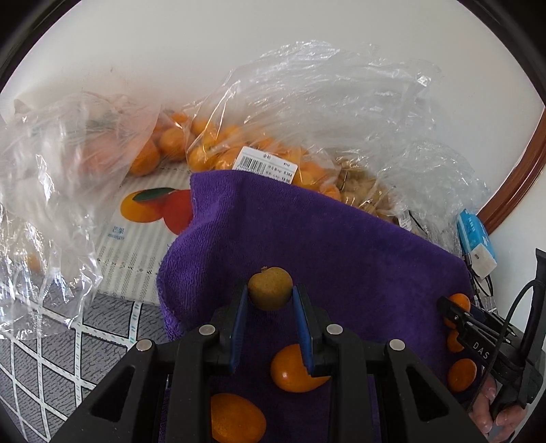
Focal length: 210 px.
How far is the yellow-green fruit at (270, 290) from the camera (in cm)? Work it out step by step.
True size ~ 2.6 cm
Opposite edges: (267, 268), (274, 310)
Apparent size = sqrt((274 - 267)**2 + (310 - 268)**2) = 43 px
Distance from the camera = focal length * true size / apparent size = 210 * 2.6 / 43 = 12.7 cm
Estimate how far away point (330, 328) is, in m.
0.078
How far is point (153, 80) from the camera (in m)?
0.183
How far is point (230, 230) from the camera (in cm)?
13.5
